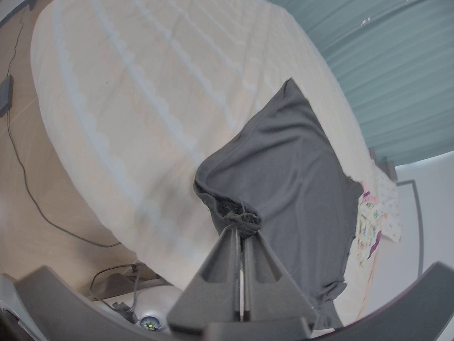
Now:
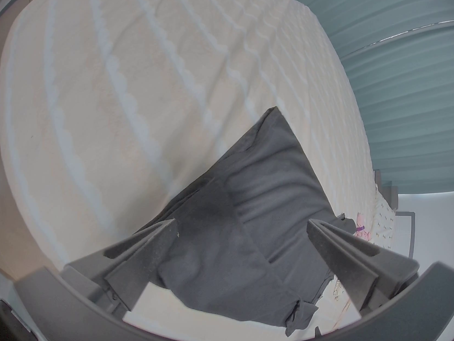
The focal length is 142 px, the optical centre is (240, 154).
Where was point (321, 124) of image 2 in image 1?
[315, 99]
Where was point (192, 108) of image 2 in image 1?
[235, 78]
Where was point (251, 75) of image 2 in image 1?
[263, 61]
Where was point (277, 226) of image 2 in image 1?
[303, 167]
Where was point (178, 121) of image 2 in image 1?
[229, 84]
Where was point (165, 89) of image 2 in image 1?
[216, 65]
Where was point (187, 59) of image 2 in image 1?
[223, 49]
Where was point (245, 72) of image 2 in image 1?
[259, 60]
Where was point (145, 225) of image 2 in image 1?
[219, 152]
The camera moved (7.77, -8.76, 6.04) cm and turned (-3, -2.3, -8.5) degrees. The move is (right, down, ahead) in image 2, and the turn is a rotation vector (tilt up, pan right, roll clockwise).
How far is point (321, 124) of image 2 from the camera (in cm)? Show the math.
In image 1: (315, 99)
Lens distortion: too large to triangulate
Depth by eye ~ 36.2 cm
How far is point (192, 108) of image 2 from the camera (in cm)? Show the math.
In image 1: (235, 78)
Lens distortion: too large to triangulate
Depth by eye ~ 16.0 cm
